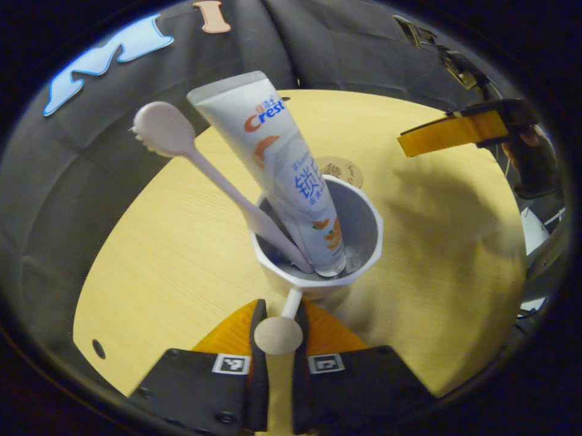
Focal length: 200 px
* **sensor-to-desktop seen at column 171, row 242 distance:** 28.1 cm
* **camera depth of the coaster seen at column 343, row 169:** 32.7 cm
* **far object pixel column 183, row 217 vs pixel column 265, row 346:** pixel column 183, row 217
